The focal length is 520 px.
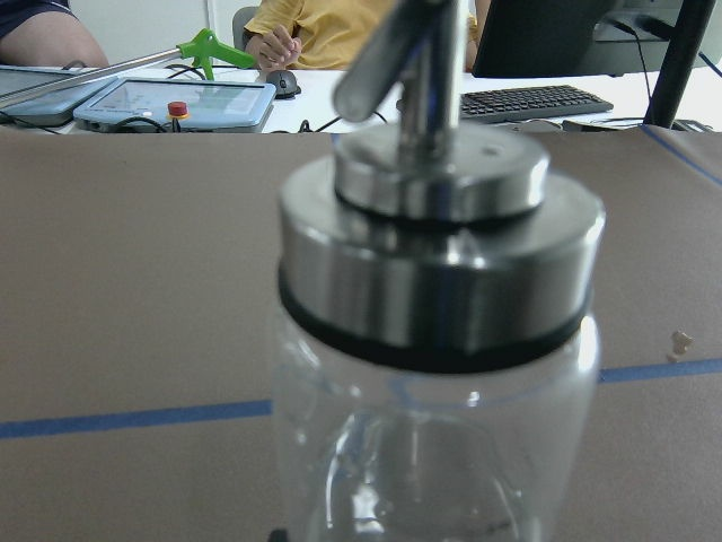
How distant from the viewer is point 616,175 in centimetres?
56.0

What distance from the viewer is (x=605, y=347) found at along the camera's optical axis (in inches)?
12.94

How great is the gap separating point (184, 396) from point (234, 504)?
70mm

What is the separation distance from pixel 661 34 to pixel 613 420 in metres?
0.718

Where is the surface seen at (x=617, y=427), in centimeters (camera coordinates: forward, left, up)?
(27.6, -13.5, -8.4)

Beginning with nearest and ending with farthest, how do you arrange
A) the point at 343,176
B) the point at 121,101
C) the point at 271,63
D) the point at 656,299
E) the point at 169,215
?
the point at 343,176 < the point at 656,299 < the point at 169,215 < the point at 121,101 < the point at 271,63

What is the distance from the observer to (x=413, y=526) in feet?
0.724

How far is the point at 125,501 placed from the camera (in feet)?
0.742

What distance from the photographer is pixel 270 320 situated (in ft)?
1.086

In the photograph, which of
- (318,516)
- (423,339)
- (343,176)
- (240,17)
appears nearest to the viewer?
(318,516)

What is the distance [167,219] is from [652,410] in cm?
36.8

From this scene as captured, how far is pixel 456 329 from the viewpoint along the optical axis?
274mm

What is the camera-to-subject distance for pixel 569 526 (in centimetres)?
23.0

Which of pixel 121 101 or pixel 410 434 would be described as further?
pixel 121 101

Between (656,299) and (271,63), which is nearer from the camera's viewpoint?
(656,299)

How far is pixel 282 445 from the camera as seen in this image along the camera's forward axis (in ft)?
0.857

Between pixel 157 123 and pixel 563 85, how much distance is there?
0.873 metres

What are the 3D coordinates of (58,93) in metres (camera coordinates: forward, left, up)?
(0.872, 0.510, 0.295)

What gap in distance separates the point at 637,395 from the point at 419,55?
0.225 metres

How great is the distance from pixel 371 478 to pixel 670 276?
0.301 meters

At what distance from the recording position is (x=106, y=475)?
0.236 metres

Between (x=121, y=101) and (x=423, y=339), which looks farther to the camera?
(x=121, y=101)

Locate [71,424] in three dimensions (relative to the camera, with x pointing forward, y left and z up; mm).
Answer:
(258, 144, -77)
